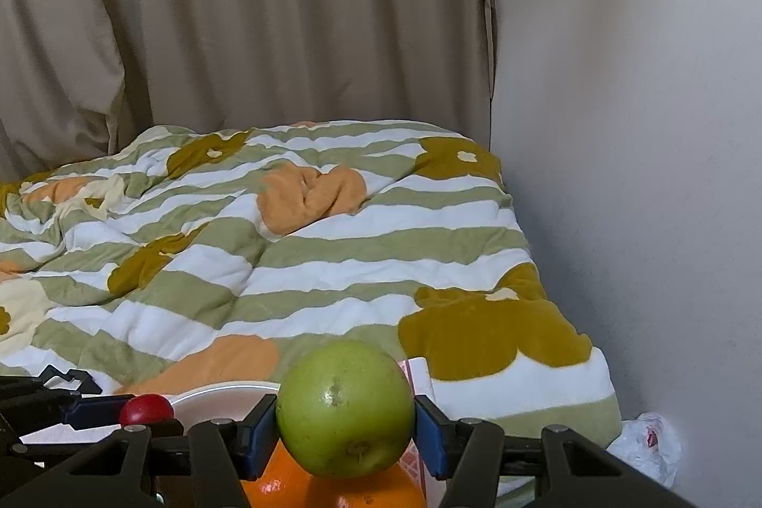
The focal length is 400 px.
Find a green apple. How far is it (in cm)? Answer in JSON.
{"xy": [344, 407], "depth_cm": 11.4}
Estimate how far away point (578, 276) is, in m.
0.733
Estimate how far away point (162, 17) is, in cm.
84.4
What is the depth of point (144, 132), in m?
1.086
